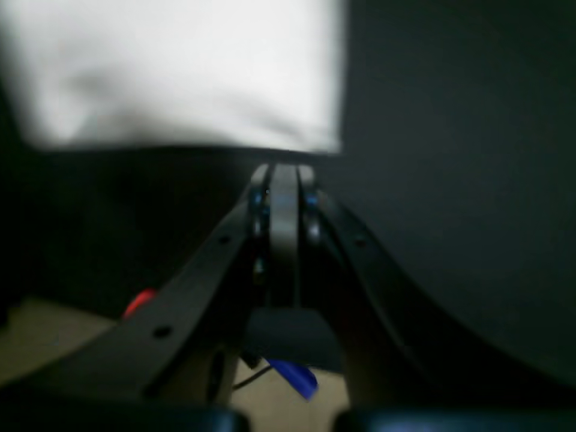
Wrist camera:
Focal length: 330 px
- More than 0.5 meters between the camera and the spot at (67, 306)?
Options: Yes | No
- No
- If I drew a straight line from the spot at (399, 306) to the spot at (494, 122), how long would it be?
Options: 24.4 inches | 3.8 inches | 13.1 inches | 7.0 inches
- 7.0 inches
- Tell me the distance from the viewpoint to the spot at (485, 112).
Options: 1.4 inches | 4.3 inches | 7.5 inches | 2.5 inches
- 7.5 inches
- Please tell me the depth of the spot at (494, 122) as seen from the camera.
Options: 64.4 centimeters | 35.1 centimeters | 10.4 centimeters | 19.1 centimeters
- 19.1 centimeters
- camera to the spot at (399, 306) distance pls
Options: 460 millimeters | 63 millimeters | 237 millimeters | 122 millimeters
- 63 millimeters
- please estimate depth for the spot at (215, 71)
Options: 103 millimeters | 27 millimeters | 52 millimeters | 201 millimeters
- 201 millimeters
